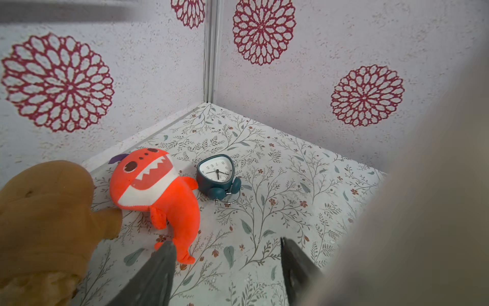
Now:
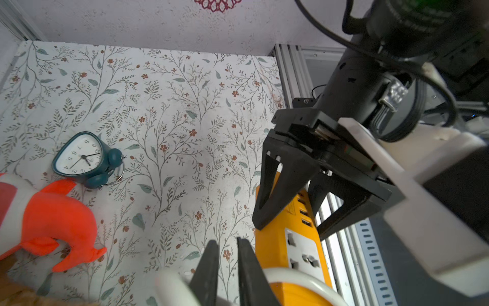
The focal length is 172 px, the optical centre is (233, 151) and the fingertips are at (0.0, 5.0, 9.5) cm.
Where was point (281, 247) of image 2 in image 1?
out of view
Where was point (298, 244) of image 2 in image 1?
out of view
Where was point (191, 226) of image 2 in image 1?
[281, 302]
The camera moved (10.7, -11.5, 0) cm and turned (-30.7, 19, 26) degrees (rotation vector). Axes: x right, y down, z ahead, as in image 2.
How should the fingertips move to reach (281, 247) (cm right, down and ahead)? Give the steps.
Match in image 1: out of view, so can't triangulate
Depth by eye ≈ 13.1 cm
Right of the camera ≈ 3.7 cm
Down from the camera ≈ 6.9 cm
Offset = (right, down, depth) − fingertips = (3.7, 6.9, 13.1) − (0.0, 5.0, 9.5) = (3.7, 1.9, 3.6) cm
Between the fingers? no
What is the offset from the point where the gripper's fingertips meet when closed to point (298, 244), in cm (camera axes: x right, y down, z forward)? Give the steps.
Match in image 1: out of view, so can't triangulate
Depth by eye ≈ 13.6 cm
Right of the camera ≈ 5.2 cm
Down from the camera ≈ 6.9 cm
Offset = (right, down, depth) − fingertips = (5.2, 6.9, 13.6) − (0.0, 5.0, 9.5) = (5.2, 1.9, 4.1) cm
Between the fingers? no
